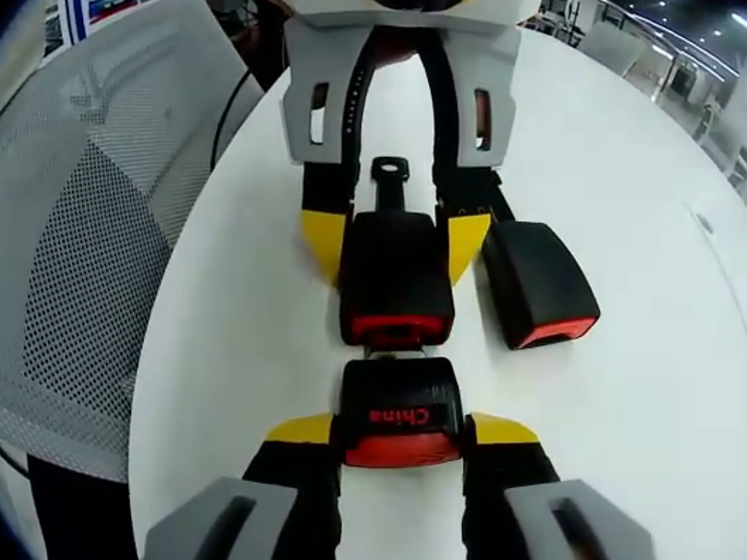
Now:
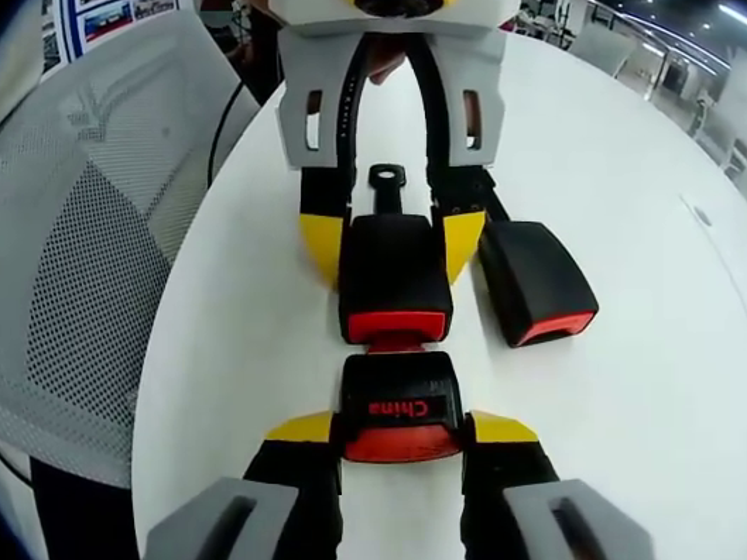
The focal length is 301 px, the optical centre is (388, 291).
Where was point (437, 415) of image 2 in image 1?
[437, 423]
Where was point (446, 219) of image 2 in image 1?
[451, 220]
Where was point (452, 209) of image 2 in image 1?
[458, 211]
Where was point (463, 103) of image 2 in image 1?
[474, 103]
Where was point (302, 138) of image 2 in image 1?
[306, 132]
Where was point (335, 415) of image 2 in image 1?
[335, 417]
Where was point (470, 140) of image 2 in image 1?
[479, 140]
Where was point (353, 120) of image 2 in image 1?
[359, 115]
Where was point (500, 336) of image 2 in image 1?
[501, 338]
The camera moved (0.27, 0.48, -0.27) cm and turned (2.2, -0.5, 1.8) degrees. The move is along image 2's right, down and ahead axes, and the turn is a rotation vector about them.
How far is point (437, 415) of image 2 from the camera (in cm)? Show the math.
Match in image 1: (437, 423)
Lens distortion: too large to triangulate
Depth by eye ≈ 11.0 cm
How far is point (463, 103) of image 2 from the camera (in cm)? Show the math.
Match in image 1: (474, 103)
Lens distortion: too large to triangulate
Depth by eye ≈ 10.5 cm
